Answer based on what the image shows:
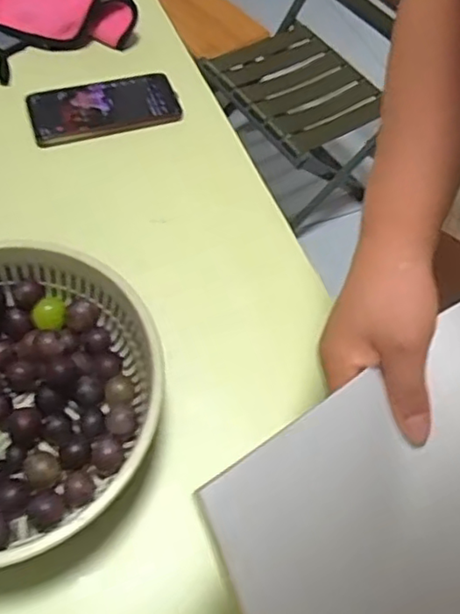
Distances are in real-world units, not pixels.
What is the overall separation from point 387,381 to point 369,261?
0.068 m

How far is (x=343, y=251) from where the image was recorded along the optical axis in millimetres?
1245

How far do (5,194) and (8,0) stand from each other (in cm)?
29.3

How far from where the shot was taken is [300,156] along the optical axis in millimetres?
997

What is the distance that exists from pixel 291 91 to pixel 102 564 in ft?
2.793

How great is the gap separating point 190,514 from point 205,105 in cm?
43.9

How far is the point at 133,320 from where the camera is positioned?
19.46 inches

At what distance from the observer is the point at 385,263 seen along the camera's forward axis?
0.358 meters

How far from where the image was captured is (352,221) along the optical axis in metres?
1.257

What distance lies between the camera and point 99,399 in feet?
1.624

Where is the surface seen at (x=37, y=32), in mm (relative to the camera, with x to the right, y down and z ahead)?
(-240, -343, 715)

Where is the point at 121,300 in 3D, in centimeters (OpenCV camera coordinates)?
(-8.7, -1.0, 49.5)

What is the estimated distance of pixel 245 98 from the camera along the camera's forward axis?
3.440 feet

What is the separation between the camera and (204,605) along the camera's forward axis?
0.456m

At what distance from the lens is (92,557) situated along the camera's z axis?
46.4cm

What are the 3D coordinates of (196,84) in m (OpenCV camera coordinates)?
(-0.040, -0.271, 0.707)
